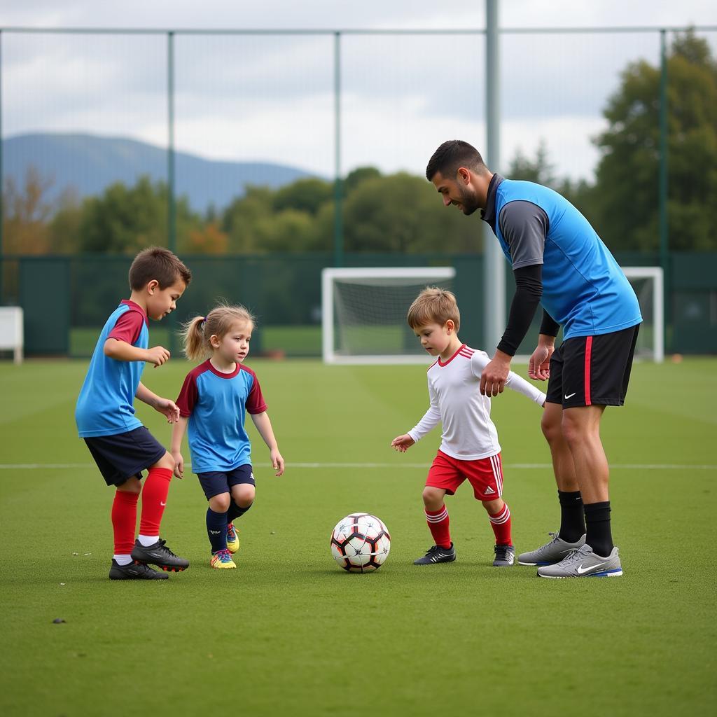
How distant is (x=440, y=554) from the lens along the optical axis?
196 inches

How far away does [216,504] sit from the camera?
4.95 metres

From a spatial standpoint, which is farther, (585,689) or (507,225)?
(507,225)

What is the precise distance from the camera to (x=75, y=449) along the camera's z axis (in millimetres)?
9773

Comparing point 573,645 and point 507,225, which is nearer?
point 573,645

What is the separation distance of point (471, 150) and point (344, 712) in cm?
277

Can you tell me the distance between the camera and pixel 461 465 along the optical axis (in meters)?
5.02

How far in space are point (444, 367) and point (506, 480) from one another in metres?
2.82

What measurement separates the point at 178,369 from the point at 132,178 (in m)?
20.7

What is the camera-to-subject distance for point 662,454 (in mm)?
9094

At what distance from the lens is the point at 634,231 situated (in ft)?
144

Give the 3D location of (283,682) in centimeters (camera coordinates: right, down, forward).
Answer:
(-23, 100, 314)

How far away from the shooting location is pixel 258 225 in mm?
54594

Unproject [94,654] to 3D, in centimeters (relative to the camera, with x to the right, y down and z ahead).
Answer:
(-89, 100, 344)

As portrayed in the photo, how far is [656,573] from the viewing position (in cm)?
467

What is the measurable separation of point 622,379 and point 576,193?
156 ft

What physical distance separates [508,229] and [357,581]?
67.8 inches

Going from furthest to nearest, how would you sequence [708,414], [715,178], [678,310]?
[715,178] > [678,310] > [708,414]

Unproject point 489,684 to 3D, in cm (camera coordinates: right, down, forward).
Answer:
(40, 100, 311)

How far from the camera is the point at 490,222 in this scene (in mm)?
4781

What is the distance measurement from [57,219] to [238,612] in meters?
45.4

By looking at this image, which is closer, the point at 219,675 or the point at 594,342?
the point at 219,675

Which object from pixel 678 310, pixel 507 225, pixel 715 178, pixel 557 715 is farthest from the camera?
pixel 715 178
